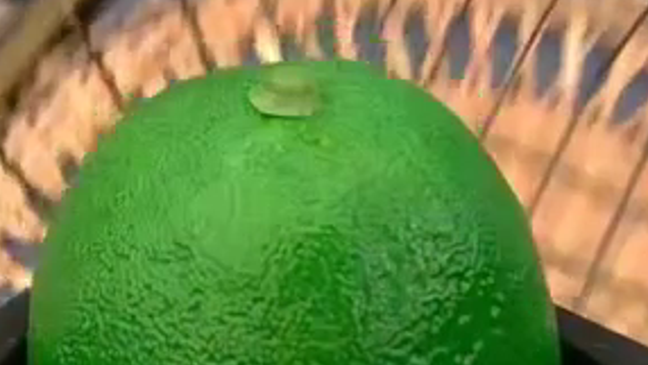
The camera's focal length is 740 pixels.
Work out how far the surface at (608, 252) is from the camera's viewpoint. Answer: 25.6 centimetres
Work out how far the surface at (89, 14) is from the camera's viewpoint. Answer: 27.1 centimetres
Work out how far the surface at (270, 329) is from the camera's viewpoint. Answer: 6.8 centimetres
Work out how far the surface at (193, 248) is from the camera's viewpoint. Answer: 7.0 centimetres
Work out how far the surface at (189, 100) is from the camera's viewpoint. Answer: 8.2 centimetres
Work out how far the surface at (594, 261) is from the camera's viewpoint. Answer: 25.4 centimetres
